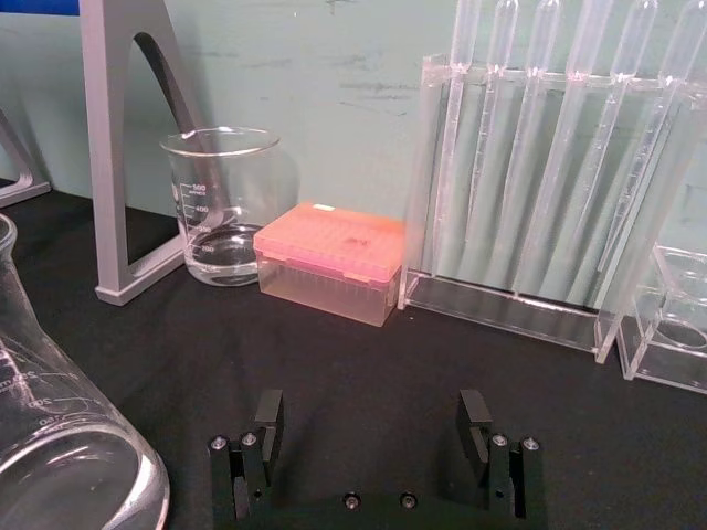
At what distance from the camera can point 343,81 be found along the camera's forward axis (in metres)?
0.36

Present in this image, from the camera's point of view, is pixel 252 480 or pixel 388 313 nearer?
pixel 252 480

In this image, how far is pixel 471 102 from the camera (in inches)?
12.76

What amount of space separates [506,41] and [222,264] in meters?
0.27

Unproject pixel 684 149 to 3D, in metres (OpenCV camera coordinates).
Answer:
(0.195, -0.068, 0.252)

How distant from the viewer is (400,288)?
34.7 cm

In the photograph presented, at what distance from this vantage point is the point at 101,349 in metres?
0.30

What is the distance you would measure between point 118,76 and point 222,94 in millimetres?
115

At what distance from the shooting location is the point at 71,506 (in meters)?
0.20

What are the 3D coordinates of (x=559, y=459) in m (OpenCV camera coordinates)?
(0.114, 0.106, 0.235)

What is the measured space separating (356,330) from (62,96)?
0.44m

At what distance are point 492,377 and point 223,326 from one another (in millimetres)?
197

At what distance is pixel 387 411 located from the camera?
26.3cm

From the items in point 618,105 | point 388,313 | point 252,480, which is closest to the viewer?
point 252,480

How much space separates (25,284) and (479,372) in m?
0.38

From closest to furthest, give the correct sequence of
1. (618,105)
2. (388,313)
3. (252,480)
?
(252,480)
(618,105)
(388,313)

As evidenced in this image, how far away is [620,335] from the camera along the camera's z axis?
1.061 feet

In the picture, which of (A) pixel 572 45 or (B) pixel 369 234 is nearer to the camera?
(A) pixel 572 45

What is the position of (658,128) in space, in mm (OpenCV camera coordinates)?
(202, -90, 282)

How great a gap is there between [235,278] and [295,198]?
4.17 inches

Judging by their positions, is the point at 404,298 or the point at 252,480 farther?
the point at 404,298

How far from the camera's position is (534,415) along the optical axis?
0.26 metres

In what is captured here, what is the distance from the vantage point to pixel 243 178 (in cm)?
33.4
